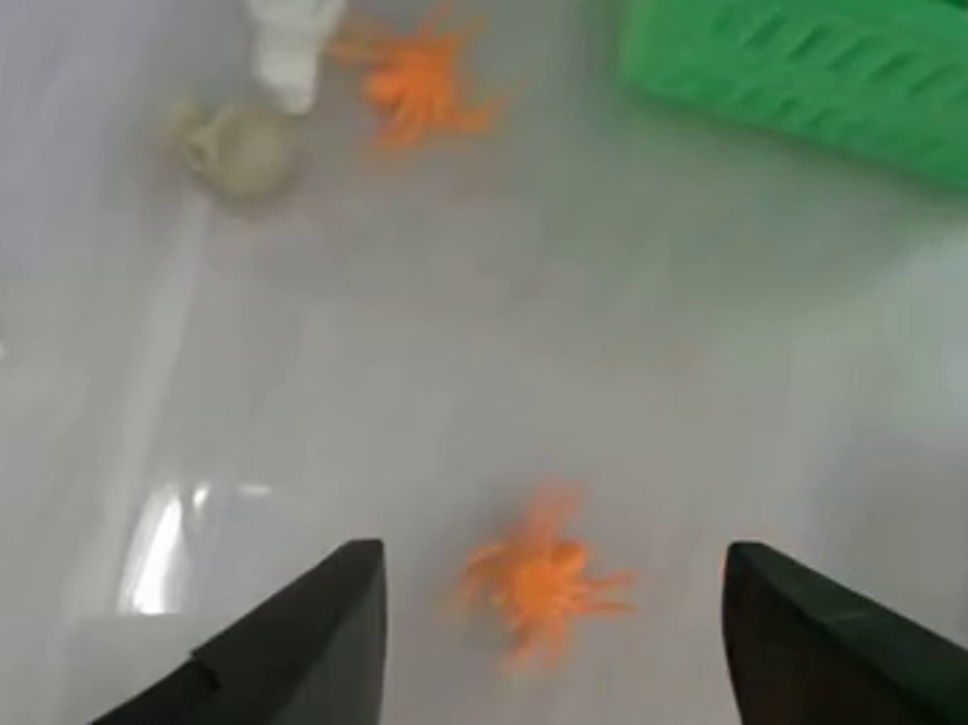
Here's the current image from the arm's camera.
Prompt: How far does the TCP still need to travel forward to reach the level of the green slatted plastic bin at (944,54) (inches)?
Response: The green slatted plastic bin at (944,54): 2.0 in.

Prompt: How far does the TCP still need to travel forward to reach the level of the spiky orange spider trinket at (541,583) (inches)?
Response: The spiky orange spider trinket at (541,583): 1.8 in.

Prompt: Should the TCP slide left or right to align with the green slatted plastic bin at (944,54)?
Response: Right, I think.

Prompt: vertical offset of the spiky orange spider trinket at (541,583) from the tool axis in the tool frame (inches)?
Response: The gripper should go 1.0 in down.

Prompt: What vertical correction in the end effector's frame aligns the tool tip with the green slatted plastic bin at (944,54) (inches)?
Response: Shift 2.5 in up.

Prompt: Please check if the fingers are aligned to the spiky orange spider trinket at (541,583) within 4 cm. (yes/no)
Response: Yes

